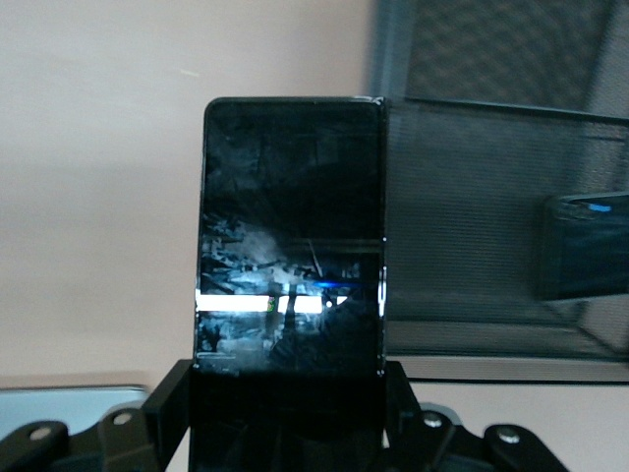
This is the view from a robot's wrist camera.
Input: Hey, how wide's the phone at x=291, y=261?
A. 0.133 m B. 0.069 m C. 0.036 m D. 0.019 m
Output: B. 0.069 m
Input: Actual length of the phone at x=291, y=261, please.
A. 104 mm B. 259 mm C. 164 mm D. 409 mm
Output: A. 104 mm
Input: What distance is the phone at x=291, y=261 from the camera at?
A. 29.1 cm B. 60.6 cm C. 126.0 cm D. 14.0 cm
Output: D. 14.0 cm
